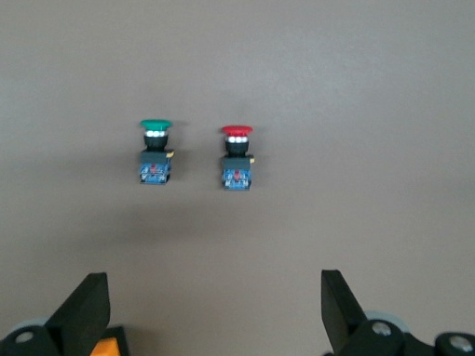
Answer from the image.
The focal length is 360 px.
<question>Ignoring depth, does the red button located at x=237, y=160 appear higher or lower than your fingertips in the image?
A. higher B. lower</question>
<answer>A</answer>
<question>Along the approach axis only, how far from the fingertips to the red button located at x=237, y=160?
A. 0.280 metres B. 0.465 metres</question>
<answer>A</answer>
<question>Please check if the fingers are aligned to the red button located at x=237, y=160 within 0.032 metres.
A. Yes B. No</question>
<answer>A</answer>
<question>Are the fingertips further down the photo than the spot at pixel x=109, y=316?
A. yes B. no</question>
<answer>B</answer>
